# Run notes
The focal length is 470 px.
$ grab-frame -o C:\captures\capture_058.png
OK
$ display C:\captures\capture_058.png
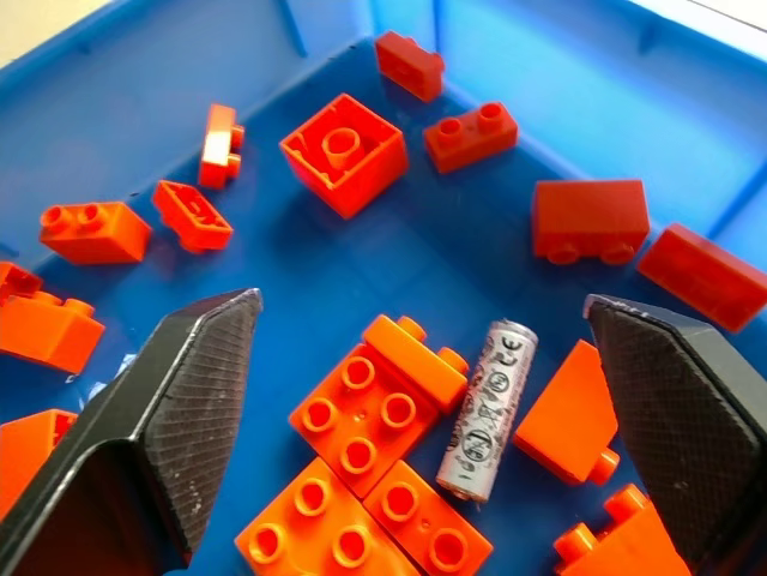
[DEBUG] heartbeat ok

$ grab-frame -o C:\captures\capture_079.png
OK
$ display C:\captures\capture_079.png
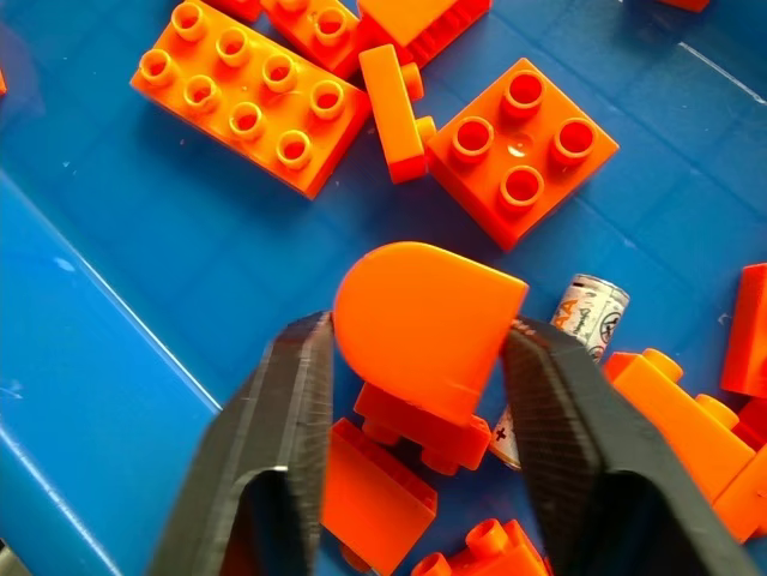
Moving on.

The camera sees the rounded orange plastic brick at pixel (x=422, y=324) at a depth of 91 mm.
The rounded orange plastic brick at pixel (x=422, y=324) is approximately 33 mm in width.
